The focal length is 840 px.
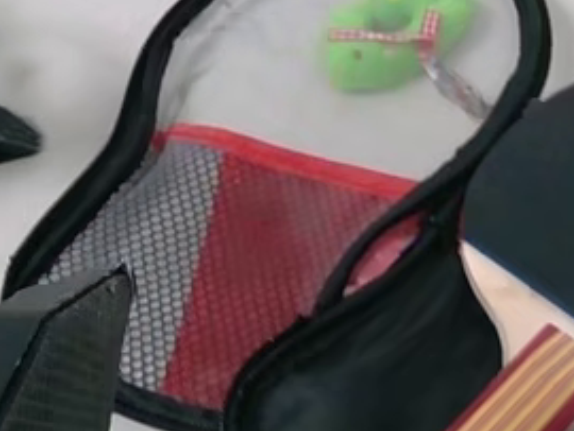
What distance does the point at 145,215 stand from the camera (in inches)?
13.27

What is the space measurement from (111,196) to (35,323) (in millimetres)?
272

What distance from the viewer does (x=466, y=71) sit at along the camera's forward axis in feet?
1.21

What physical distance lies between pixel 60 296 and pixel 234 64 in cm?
31.7

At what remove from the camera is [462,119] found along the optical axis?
353 mm

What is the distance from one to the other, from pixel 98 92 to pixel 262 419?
0.20m

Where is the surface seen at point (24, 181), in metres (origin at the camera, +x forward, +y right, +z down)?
(0.370, -0.114, -0.015)

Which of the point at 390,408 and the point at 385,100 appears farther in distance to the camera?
the point at 385,100

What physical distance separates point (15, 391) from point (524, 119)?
273mm

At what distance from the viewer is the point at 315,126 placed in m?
0.36

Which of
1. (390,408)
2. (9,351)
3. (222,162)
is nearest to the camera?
(9,351)

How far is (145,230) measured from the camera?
33.2cm

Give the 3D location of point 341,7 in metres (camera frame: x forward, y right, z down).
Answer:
(0.411, 0.027, -0.102)

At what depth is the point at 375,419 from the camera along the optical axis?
0.25 meters

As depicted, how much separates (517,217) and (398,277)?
0.05 m

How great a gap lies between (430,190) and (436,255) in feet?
0.10

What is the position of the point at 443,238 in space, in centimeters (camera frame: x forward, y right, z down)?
(29.5, 5.5, 0.8)

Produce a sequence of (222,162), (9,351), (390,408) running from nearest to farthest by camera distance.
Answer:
(9,351) → (390,408) → (222,162)

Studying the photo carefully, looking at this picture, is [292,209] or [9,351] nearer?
[9,351]

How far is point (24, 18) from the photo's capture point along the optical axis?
17.52 inches

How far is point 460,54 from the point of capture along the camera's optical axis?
377mm

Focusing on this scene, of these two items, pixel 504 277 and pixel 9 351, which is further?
pixel 504 277

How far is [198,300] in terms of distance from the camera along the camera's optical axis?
12.01 inches
